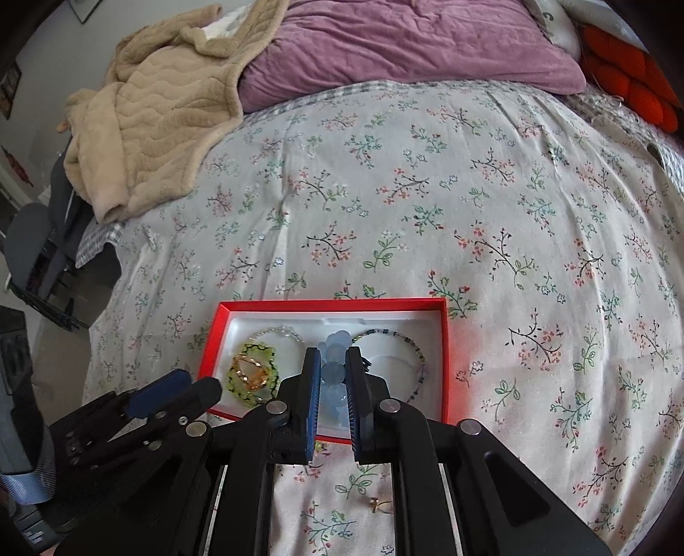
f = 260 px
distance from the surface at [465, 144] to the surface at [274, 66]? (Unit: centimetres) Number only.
44.6
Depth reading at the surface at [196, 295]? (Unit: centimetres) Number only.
30.0
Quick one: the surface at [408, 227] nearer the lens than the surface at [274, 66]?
Yes
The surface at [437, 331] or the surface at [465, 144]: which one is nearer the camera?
surface at [437, 331]
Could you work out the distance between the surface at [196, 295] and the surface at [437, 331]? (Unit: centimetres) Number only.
27.8
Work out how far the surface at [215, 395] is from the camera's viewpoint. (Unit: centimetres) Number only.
14.9
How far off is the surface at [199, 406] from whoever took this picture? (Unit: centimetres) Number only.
13.3
